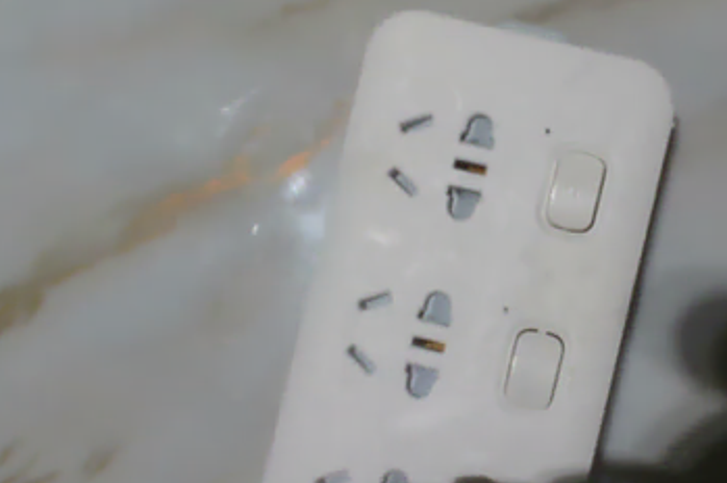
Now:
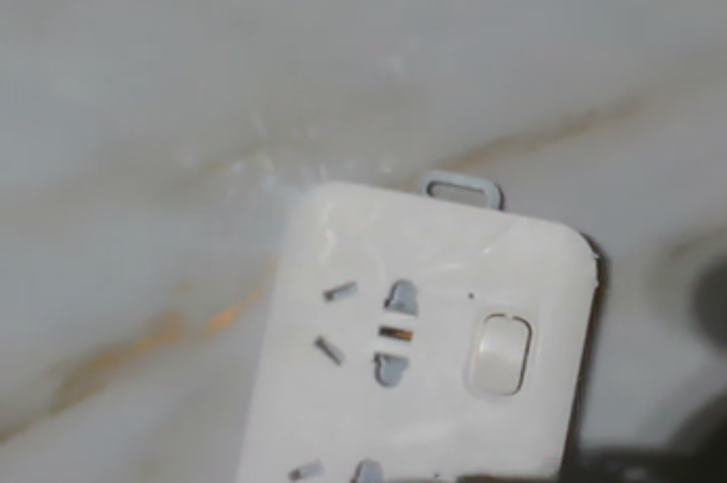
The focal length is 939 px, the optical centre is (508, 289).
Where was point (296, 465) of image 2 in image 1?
[367, 294]
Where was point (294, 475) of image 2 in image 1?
[364, 305]
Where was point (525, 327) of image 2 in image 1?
[601, 165]
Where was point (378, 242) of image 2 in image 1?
[456, 74]
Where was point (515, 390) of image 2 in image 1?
[588, 226]
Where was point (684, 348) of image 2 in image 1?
out of view
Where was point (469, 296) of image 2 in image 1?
[546, 132]
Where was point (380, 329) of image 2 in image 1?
[454, 162]
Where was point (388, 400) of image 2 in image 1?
[459, 235]
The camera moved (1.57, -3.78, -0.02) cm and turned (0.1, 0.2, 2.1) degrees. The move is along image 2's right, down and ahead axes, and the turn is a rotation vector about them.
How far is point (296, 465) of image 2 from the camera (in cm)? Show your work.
In image 1: (367, 294)
Lens distortion: small
With the camera's turn undone = (367, 294) rotated by (-0.1, -0.2, -2.1) degrees = (364, 301)
Shift in y = 301 - 465 = -164 px
Pixels from centre = 301 - 289 = 12 px
Depth = (focal length * move down - pixels from centre * move ahead) / shift = (939 * (-3.78) - 12 * (-0.02)) / (-164) = (-3549.42 - (-0.24)) / (-164) = -3549.18 / (-164) = 21.6 cm
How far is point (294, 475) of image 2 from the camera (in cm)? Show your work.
In image 1: (364, 305)
Lens distortion: small
With the camera's turn undone = (364, 305) rotated by (-0.1, -0.2, -2.1) degrees = (361, 312)
Shift in y = 312 - 475 = -163 px
Pixels from centre = 312 - 289 = 23 px
Depth = (focal length * move down - pixels from centre * move ahead) / shift = (939 * (-3.78) - 23 * (-0.02)) / (-163) = (-3549.42 - (-0.46)) / (-163) = -3548.96 / (-163) = 21.8 cm
